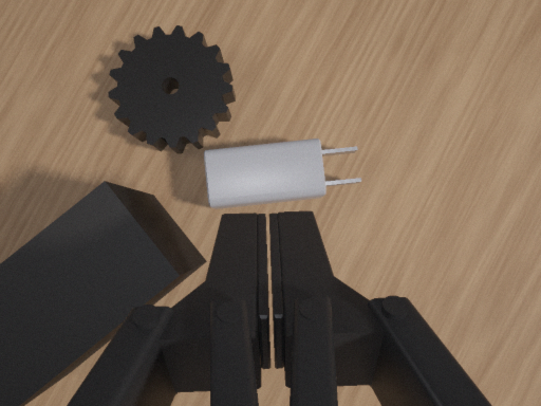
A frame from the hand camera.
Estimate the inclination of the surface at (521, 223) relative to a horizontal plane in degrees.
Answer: 0
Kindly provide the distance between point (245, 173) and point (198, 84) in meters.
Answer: 0.043
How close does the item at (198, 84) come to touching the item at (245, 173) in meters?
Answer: 0.006
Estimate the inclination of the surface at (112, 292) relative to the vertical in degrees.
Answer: 90
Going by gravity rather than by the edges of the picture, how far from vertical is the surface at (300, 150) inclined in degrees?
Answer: 89
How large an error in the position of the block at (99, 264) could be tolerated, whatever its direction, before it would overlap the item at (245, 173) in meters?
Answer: 0.017
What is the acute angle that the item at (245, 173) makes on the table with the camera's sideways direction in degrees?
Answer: 6
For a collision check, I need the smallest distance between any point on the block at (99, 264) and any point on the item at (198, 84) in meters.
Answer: 0.019
